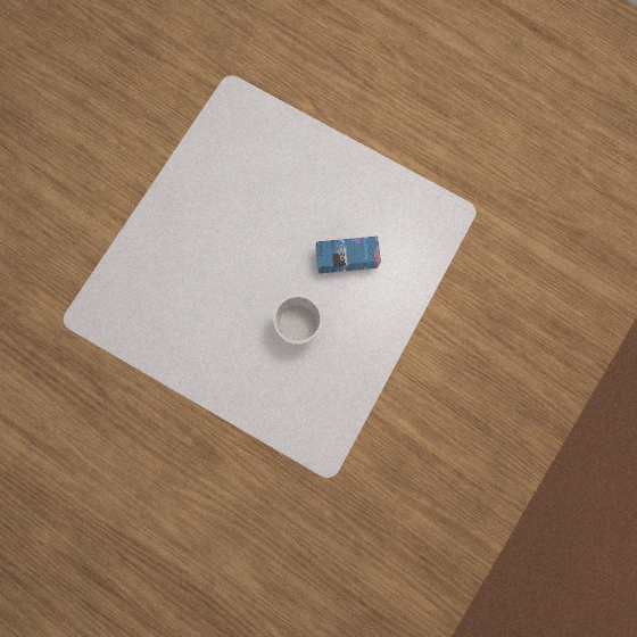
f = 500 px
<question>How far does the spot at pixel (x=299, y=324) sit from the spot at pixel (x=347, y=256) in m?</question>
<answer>approx. 0.090 m</answer>
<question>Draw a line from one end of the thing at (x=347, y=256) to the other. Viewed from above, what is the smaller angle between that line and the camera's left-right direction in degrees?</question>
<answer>approx. 6°</answer>
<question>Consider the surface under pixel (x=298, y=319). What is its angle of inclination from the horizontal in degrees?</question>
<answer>approx. 0°</answer>
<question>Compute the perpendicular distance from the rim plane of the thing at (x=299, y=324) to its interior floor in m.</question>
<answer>approx. 0.035 m</answer>
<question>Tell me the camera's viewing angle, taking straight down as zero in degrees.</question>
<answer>approx. 10°</answer>
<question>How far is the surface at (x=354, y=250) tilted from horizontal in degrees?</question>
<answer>approx. 0°</answer>
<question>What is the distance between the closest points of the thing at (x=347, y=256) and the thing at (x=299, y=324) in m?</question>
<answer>approx. 0.038 m</answer>
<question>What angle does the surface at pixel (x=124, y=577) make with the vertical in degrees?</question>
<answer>approx. 90°</answer>
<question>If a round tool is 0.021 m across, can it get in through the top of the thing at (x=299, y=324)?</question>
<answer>yes</answer>
